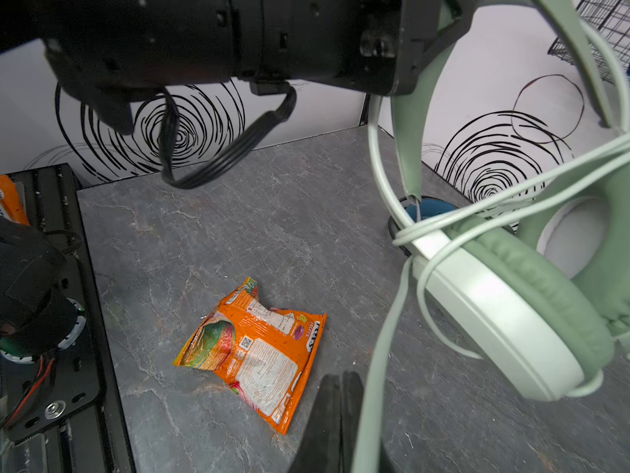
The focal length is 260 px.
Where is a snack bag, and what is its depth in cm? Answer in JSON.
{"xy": [253, 343], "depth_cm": 30.3}
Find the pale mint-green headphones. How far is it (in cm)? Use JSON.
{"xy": [545, 324], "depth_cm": 12.1}
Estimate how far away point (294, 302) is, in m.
0.396
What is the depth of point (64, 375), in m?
0.284
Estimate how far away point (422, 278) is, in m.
0.144
